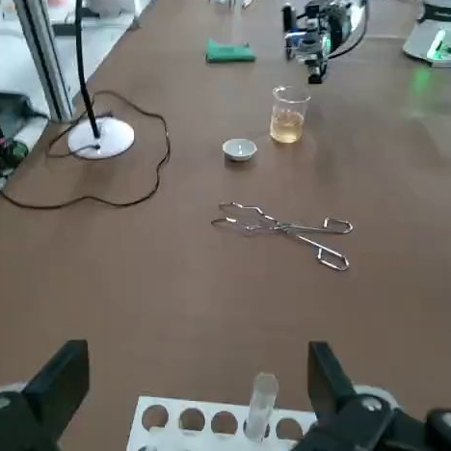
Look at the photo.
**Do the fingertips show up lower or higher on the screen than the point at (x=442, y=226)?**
lower

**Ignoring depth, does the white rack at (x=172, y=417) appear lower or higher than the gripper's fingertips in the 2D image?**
lower

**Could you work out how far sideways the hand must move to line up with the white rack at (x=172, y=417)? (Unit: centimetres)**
left: 3.7

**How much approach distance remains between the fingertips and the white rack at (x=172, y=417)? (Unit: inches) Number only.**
6.1

